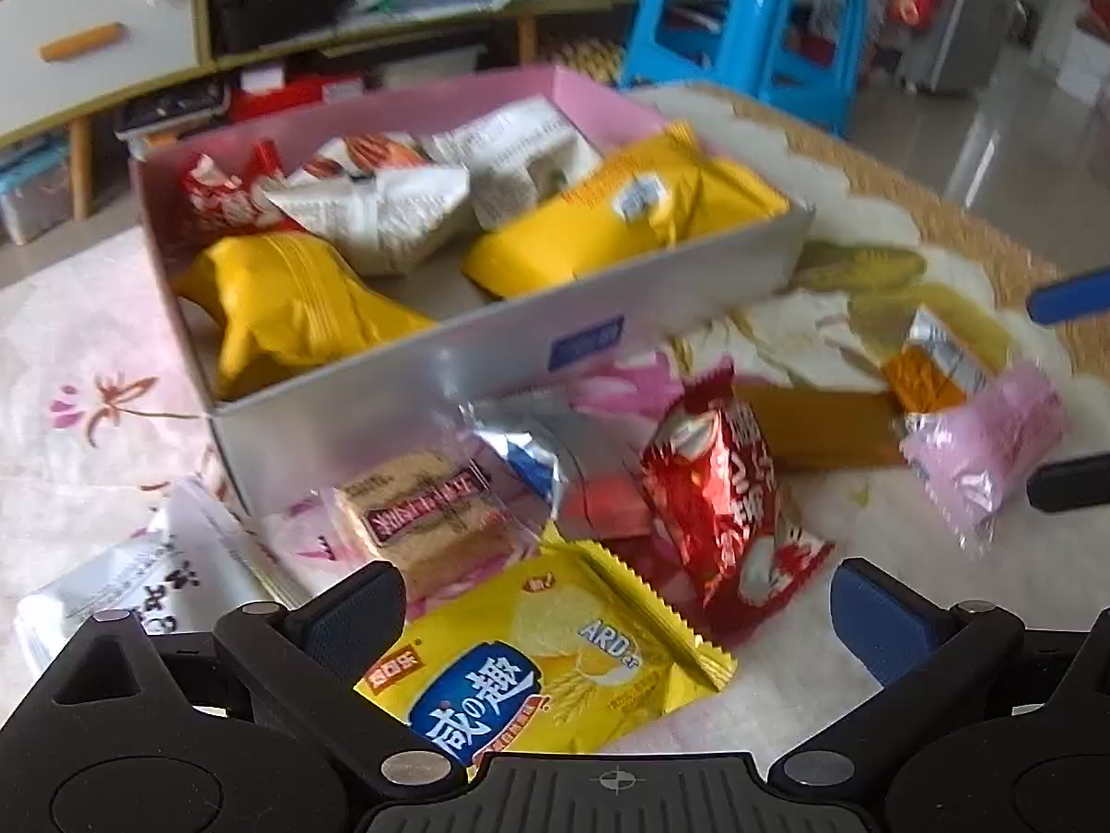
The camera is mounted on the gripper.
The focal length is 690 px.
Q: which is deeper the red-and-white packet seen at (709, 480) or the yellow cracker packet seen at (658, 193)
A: the yellow cracker packet
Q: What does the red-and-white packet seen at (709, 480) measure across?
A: 3.4 cm
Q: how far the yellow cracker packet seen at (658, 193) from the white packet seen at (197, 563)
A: 20.1 cm
